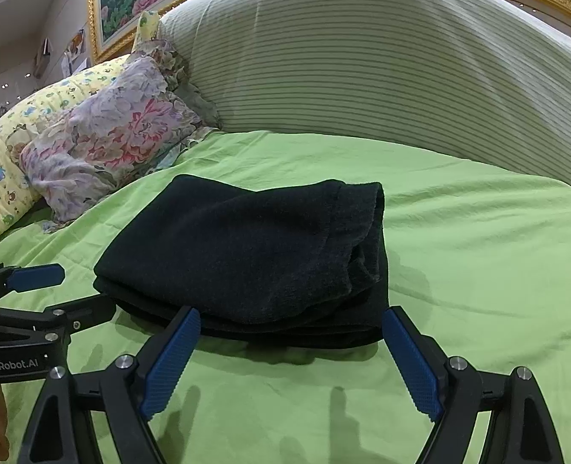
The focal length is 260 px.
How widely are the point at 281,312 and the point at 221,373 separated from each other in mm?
71

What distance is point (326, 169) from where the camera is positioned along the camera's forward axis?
1.080 feet

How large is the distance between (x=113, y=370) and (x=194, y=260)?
11.6 centimetres

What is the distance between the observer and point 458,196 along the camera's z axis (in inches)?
10.25

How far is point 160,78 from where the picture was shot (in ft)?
1.413

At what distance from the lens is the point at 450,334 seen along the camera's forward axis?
0.518ft

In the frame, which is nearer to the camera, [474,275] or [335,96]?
[474,275]

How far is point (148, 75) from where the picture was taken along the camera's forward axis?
40.7 centimetres

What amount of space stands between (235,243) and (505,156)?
1.279 ft

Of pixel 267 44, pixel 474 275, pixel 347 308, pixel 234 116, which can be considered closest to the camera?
pixel 347 308

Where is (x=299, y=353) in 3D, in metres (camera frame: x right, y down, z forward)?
(0.010, 0.083, 0.166)

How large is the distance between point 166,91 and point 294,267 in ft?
1.624

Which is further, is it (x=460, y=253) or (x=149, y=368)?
(x=460, y=253)

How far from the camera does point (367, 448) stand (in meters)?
0.109

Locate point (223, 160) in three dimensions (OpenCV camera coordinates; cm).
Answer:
(-9.9, -11.3, 39.8)

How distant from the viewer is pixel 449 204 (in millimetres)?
255

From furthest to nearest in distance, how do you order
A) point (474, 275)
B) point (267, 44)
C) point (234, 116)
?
point (234, 116) > point (267, 44) > point (474, 275)

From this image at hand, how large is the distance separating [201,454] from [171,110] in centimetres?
53.9

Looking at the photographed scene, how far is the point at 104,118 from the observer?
36.5 cm

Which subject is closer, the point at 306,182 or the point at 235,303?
the point at 235,303

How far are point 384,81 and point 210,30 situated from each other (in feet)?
1.087

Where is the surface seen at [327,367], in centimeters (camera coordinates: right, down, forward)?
(2.8, 9.0, 15.6)

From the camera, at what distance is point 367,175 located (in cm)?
30.9
